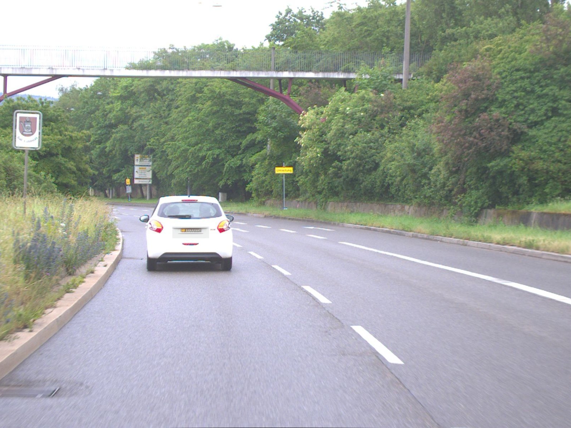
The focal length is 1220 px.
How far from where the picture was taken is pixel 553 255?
2858cm

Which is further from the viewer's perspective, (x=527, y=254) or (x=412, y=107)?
(x=412, y=107)

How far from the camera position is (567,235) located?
3277 centimetres

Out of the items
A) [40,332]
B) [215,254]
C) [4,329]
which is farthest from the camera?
[215,254]

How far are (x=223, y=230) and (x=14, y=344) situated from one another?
1176 cm

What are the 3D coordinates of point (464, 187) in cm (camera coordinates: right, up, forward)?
(632, 91, 4326)

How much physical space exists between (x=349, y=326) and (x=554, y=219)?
2245 centimetres

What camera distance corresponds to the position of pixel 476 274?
2362 cm

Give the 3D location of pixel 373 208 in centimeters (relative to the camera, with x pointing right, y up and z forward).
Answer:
(427, 26, 5915)

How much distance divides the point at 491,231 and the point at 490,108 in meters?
5.43

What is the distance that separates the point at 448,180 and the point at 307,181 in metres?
30.0

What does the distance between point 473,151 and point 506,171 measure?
4.74ft

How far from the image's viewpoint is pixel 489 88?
4048 cm

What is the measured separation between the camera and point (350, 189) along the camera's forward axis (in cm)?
6446

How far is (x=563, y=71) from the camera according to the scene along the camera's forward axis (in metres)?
39.9

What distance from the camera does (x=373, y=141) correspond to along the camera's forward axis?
2172 inches

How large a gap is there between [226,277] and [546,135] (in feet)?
61.4

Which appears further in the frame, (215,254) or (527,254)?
(527,254)

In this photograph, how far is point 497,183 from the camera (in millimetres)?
41480

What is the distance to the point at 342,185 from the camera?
6508cm

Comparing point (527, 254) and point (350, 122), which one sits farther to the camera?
point (350, 122)

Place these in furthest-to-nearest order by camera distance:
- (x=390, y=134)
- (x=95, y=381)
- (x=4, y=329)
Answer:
(x=390, y=134)
(x=4, y=329)
(x=95, y=381)

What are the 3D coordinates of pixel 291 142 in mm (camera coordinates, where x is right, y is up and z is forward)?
(407, 4608, 79593)
